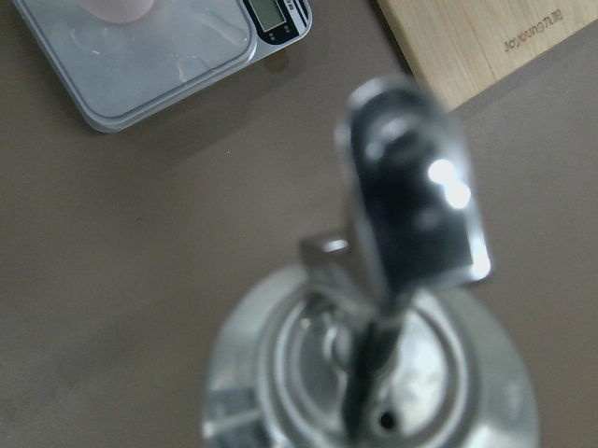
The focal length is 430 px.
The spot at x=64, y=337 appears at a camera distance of 38 centimeters.
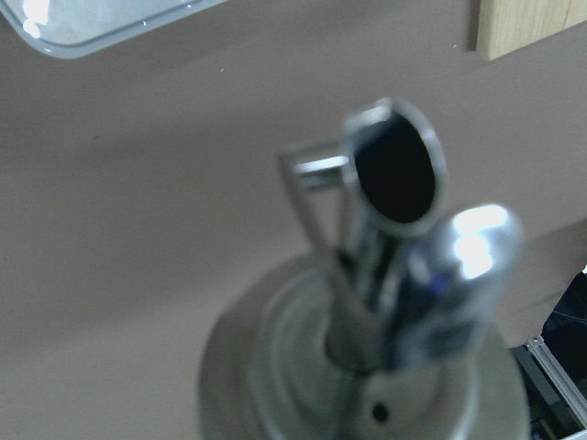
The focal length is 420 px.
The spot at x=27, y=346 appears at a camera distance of 44 centimeters.
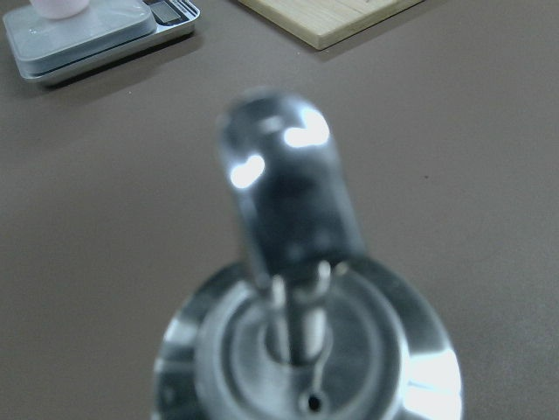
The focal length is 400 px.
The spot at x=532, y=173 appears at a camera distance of 30 centimeters.
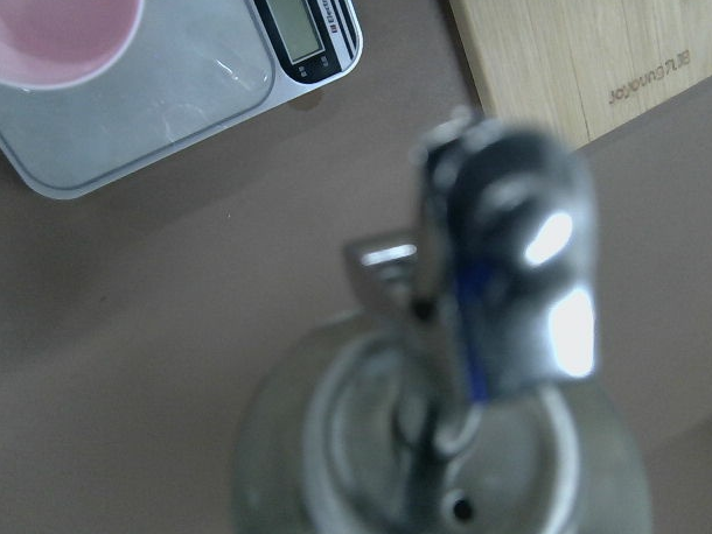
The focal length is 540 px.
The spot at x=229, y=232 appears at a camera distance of 36 centimeters.
